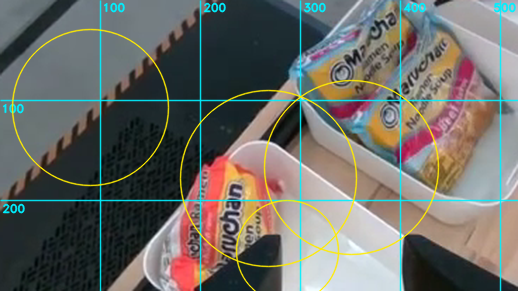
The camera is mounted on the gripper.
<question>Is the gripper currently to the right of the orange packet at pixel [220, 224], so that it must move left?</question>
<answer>Yes.</answer>
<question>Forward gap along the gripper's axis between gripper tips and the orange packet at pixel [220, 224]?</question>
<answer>0.203 m.</answer>
